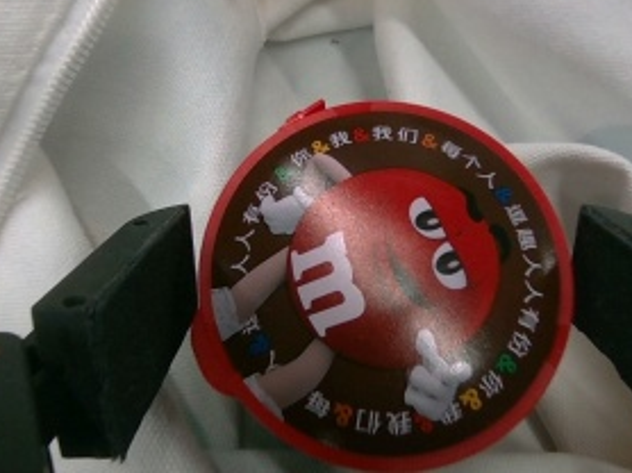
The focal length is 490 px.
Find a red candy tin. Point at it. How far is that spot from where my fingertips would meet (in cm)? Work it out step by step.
Where the fingertips would meet: at (378, 237), depth ≈ 11.2 cm
Red candy tin: at (385, 283), depth ≈ 8.0 cm
Forward = object depth − fingertip depth = 8.0 − 11.2 = -3.2 cm
Right of the fingertips ≈ -0.1 cm
Down from the fingertips ≈ 0.5 cm
Total distance = √(forward² + right² + down²) = √((-3.2)² + (-0.1)² + 0.5²) = 3.2 cm
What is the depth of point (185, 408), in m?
0.099
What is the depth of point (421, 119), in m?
0.093
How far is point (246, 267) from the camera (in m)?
0.083
